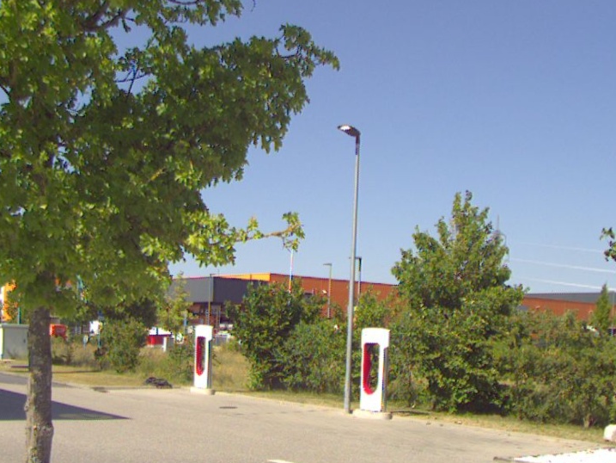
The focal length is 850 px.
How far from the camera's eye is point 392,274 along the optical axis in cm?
2586

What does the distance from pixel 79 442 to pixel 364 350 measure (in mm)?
12147

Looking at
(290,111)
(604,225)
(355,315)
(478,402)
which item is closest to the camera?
(290,111)

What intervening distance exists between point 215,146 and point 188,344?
2621 cm

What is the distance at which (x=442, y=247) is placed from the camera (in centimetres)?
2578

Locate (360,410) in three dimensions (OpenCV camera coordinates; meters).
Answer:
(1.09, 3.63, 17.78)

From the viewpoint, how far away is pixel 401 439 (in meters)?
13.5

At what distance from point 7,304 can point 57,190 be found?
0.40m

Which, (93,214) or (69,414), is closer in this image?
(93,214)

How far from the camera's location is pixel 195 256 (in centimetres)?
279

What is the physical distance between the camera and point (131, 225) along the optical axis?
2.94 metres

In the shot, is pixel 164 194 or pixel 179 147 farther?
pixel 179 147

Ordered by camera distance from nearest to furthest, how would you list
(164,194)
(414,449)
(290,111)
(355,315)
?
(164,194), (290,111), (414,449), (355,315)

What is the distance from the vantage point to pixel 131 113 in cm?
360

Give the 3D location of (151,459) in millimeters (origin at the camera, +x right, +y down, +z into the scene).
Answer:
(-1804, 2529, 9458)

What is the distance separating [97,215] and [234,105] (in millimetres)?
782

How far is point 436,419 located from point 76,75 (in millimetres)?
14693

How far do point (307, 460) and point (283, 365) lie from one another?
14.7 metres

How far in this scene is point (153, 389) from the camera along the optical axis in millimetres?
21734

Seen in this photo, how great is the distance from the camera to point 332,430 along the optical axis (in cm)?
1409

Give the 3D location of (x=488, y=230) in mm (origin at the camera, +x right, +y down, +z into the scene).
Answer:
(5069, 20, 25078)

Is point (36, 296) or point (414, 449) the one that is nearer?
point (36, 296)

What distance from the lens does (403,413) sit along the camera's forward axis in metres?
17.5
